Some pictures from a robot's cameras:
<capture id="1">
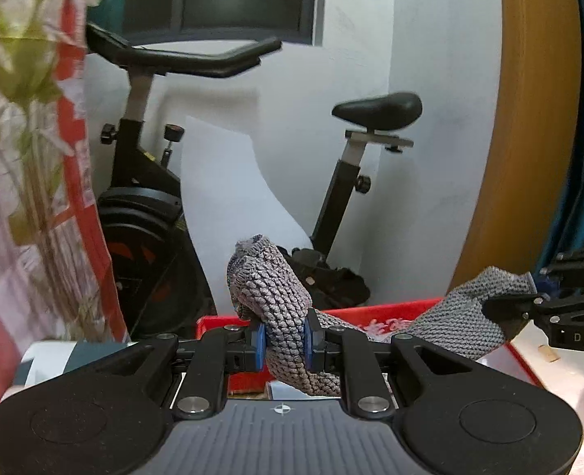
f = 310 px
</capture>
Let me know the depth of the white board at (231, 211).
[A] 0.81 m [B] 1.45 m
[A]
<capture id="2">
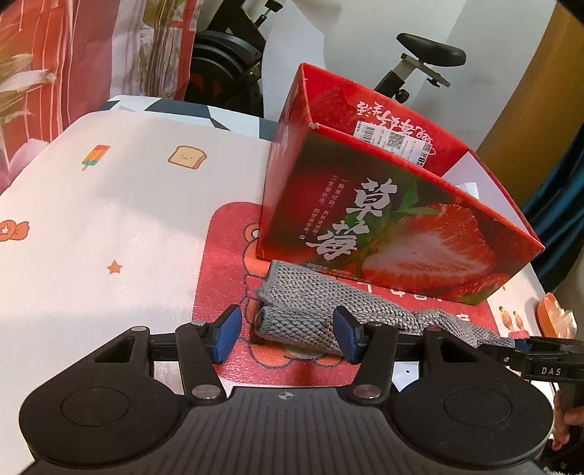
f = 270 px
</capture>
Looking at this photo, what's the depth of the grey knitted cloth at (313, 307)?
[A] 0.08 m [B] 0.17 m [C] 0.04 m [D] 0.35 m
[B]
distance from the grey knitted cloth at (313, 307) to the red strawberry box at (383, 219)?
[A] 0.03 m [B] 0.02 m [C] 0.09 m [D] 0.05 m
[C]
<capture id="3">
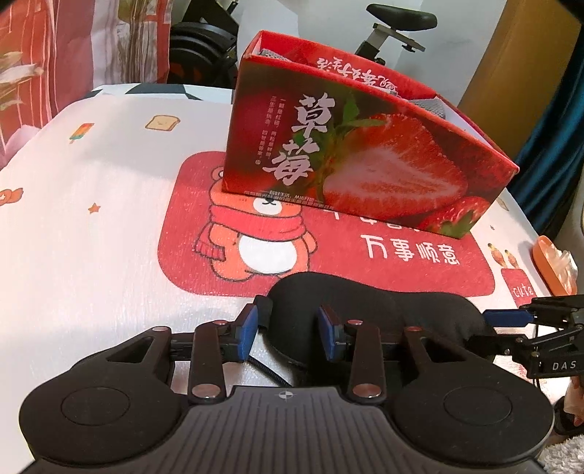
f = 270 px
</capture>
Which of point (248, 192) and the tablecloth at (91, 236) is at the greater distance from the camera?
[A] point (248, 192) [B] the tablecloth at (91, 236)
[A]
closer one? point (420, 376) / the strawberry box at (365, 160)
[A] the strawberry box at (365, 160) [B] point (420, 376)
[B]
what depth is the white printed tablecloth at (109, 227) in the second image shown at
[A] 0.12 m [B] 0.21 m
[B]
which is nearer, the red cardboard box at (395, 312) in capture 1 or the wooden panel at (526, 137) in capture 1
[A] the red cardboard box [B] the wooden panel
[A]
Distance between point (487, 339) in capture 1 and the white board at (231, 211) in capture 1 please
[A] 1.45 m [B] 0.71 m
[B]
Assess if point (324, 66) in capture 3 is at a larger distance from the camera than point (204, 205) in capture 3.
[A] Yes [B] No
[A]
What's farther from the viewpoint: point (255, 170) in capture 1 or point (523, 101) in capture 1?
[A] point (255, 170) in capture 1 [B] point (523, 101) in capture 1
[A]
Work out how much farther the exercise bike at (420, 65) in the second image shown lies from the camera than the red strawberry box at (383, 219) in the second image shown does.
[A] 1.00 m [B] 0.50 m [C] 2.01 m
[B]
